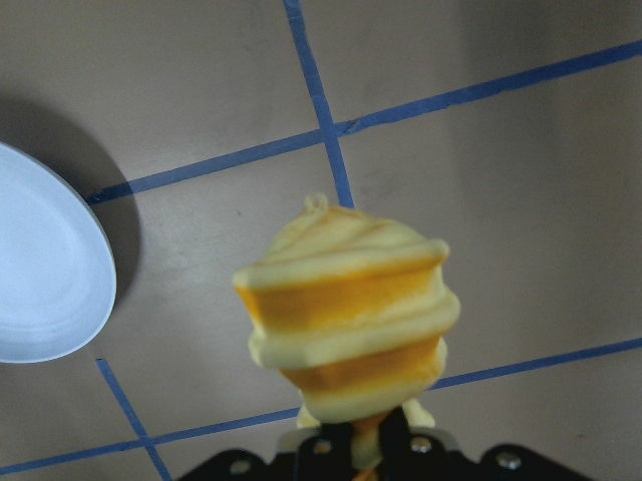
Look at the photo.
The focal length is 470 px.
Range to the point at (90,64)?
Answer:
Approx. 315 mm
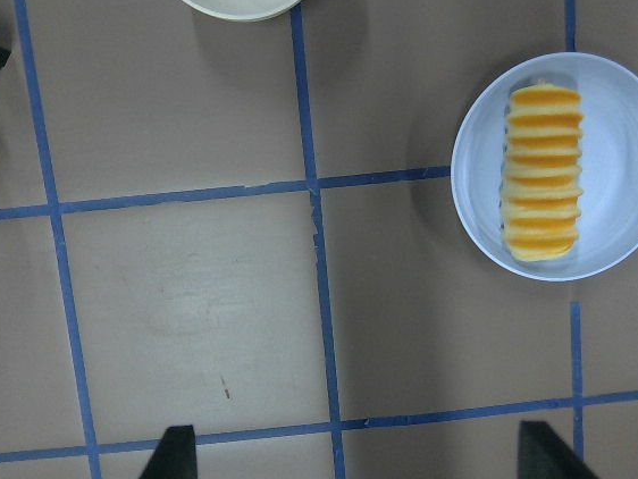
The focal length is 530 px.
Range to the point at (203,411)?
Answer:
Approx. 513 mm
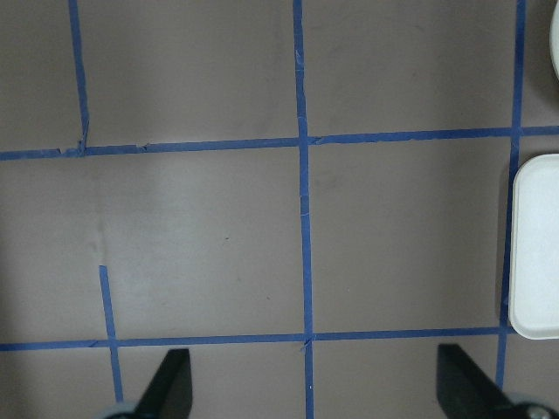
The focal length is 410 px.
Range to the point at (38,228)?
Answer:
Approx. 484 mm
